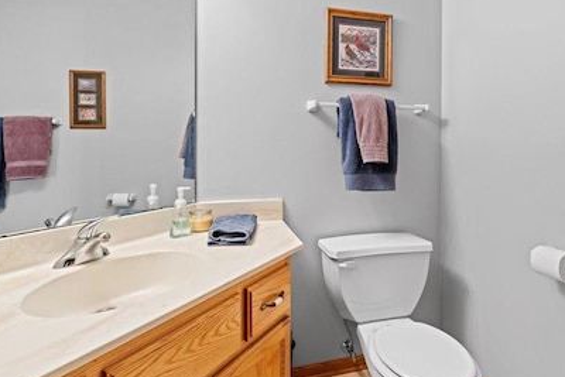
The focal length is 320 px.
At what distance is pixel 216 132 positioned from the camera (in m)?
1.48

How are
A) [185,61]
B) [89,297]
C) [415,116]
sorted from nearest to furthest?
1. [89,297]
2. [185,61]
3. [415,116]

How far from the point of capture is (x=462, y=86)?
58.6 inches

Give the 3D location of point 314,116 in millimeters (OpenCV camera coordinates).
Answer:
(166, -365, 1542)

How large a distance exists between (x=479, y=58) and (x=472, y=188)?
0.62 metres

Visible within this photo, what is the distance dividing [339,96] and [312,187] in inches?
18.5

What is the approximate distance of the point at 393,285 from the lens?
148 centimetres

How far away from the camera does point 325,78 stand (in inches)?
59.8

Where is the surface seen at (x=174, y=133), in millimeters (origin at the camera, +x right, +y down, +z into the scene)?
(-439, -245, 1377)

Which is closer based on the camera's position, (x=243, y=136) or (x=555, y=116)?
(x=555, y=116)

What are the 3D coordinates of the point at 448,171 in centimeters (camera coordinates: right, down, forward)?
(89, -10, 164)

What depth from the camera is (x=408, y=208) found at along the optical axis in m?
1.69

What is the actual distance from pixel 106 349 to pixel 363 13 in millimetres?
1600

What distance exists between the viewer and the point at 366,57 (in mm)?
1531

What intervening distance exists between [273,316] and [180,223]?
50 cm

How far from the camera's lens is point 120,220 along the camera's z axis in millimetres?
1252

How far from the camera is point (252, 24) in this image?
143 cm

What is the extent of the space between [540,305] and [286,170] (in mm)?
1151

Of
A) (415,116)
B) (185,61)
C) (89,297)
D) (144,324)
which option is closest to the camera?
(144,324)

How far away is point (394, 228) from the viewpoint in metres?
1.68

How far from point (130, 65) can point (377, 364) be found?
4.60 ft

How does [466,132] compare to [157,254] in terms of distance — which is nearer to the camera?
[157,254]

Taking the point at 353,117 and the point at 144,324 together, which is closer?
the point at 144,324
